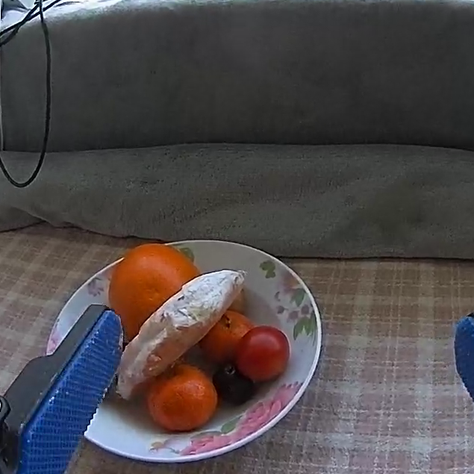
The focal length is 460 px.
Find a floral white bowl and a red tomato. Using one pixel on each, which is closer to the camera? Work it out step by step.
Floral white bowl: at (275, 298), depth ≈ 31.1 cm
Red tomato: at (263, 351), depth ≈ 25.0 cm
Comparison: 25.0 < 31.1
Closer to the camera: red tomato
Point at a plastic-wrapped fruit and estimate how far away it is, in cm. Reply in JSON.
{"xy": [234, 389], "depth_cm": 25.2}
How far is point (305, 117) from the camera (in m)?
0.372
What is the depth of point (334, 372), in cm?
28.3
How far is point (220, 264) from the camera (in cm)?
34.1
